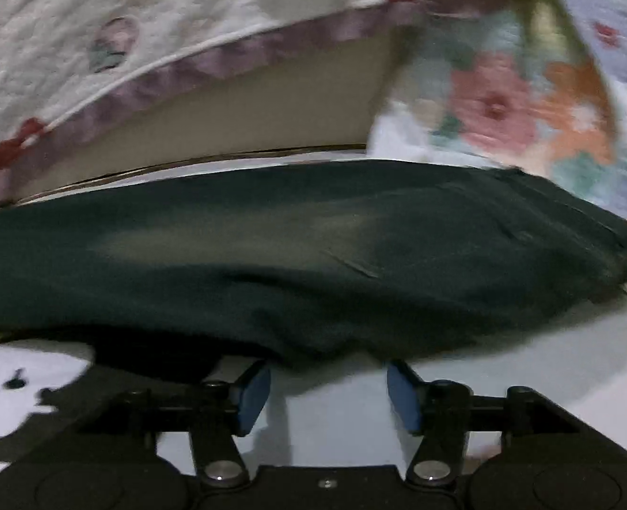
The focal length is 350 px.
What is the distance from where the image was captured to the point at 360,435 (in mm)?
143

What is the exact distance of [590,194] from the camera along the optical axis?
13.26 inches

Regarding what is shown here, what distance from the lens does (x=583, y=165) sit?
13.85 inches

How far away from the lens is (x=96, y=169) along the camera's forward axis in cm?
44.0

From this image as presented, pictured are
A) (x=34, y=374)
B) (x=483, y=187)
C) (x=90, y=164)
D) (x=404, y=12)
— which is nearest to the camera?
(x=34, y=374)

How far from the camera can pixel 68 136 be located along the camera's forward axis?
39.9 centimetres

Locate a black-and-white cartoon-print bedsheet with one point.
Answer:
[21,386]

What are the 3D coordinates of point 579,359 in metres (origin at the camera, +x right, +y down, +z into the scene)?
(0.171, 0.063, 0.173)

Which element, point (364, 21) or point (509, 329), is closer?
point (509, 329)

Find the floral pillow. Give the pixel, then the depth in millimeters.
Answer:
[566, 102], 397 millimeters

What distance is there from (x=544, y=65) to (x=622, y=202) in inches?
9.62

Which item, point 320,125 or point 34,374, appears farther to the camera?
point 320,125

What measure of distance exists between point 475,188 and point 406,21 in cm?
25.6

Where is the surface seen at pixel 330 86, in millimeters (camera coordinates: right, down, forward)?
(21, -234, 453)

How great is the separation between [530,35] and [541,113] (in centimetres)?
12.7

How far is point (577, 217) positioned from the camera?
0.229 metres

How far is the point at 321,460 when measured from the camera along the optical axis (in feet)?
0.433

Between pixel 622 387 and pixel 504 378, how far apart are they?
0.306 feet

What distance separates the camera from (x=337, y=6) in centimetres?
36.4
